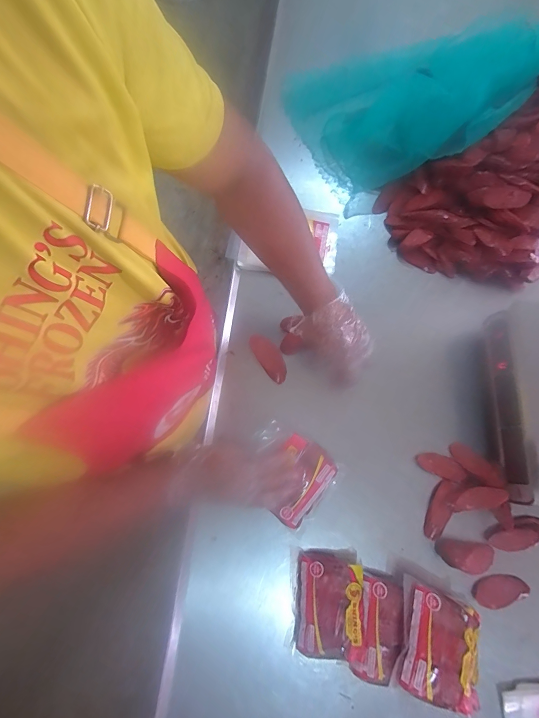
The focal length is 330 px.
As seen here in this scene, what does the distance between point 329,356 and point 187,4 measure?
4.115 ft

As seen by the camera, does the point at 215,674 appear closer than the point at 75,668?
Yes

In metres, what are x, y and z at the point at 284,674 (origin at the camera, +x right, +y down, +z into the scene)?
(0.023, 0.489, 0.516)

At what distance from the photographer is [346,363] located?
602 millimetres

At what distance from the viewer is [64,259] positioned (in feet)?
0.80

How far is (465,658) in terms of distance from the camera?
0.47 m

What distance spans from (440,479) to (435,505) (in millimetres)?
48

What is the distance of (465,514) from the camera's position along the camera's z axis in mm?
608

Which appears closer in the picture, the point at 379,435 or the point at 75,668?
the point at 379,435

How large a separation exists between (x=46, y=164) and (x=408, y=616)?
683 mm

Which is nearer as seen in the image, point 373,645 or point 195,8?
point 373,645

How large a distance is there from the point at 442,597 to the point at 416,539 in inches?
3.56

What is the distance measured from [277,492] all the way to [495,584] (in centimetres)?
39.9

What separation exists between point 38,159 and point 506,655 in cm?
86.1

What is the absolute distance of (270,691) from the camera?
1.675ft

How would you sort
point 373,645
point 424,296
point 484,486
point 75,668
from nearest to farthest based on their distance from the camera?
point 373,645
point 484,486
point 424,296
point 75,668

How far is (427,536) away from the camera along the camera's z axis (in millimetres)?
580

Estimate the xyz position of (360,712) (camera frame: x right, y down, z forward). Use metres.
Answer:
(0.139, 0.540, 0.509)

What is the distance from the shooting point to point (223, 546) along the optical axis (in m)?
0.58

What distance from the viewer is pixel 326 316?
1.827ft

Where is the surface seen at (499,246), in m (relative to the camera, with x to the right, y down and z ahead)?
(0.478, -0.234, 0.694)

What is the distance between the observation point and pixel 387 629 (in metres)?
0.51

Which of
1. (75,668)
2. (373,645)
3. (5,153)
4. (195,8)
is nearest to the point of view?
(5,153)
